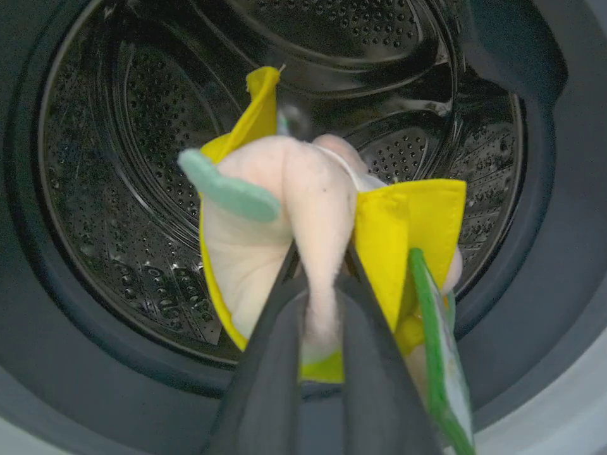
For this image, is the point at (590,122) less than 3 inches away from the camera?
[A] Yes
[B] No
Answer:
[B] No
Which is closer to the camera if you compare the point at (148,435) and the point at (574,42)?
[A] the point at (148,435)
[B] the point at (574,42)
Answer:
[B] the point at (574,42)
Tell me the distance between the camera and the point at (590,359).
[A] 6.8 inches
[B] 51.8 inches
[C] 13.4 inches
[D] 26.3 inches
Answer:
[A] 6.8 inches
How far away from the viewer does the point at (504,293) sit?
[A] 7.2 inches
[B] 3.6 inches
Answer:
[A] 7.2 inches
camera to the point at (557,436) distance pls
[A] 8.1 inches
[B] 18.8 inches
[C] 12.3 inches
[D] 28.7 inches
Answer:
[A] 8.1 inches
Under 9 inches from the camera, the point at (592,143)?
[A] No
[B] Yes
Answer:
[B] Yes
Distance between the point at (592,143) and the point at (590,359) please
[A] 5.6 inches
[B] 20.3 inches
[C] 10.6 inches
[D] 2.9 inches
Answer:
[A] 5.6 inches
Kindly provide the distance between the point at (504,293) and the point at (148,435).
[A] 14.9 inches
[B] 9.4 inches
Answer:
[B] 9.4 inches
